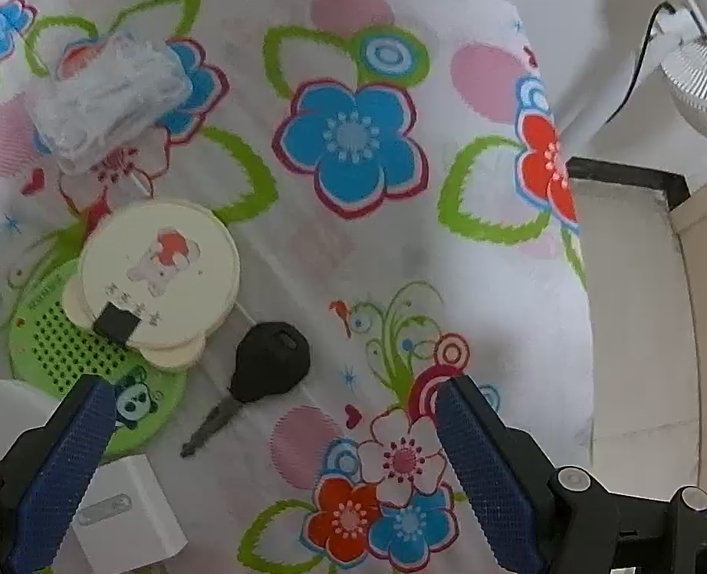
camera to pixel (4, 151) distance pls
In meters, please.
~0.215 m
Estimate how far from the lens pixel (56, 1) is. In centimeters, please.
~25.2 cm
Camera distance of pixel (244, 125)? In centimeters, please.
~23.4 cm
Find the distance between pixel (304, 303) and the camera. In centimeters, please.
~21.2 cm
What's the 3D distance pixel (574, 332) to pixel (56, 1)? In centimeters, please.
~40.6 cm
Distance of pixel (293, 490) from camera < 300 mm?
yes
